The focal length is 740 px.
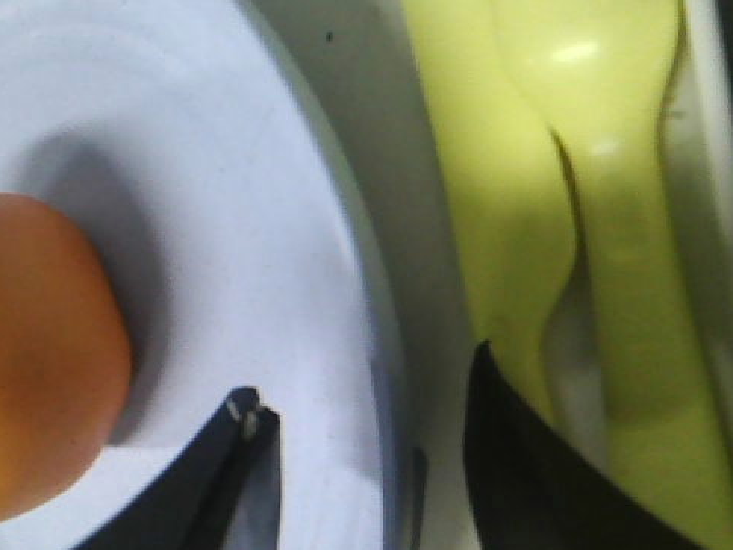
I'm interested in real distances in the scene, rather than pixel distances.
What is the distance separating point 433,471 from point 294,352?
0.035m

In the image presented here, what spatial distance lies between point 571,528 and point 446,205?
0.206 ft

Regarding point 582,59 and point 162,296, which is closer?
point 582,59

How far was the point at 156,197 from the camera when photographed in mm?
162

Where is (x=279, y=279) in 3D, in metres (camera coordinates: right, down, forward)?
(-0.017, 0.001, 0.147)

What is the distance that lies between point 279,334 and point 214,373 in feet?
0.076

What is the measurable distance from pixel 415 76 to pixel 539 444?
6.7 centimetres

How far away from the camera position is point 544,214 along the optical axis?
11.2 cm

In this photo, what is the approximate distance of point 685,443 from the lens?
0.106 meters

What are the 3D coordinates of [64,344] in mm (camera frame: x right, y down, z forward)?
(-59, 13, 146)

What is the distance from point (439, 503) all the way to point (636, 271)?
2.15 inches

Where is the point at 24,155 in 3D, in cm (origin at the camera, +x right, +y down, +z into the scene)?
(-8.7, -3.0, 18.8)

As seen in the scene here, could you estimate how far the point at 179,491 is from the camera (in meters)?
0.084

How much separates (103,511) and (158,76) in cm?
11.1

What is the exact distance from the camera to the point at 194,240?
0.518 ft

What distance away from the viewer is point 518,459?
0.090m

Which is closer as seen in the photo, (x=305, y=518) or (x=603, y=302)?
(x=603, y=302)

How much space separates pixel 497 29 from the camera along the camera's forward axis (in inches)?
4.37

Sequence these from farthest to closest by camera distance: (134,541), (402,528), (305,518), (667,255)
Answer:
(305,518)
(402,528)
(667,255)
(134,541)

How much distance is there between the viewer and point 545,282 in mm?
114

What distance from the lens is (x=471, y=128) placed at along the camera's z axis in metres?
0.117

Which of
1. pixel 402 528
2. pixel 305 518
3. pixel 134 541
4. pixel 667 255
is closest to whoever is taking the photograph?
pixel 134 541
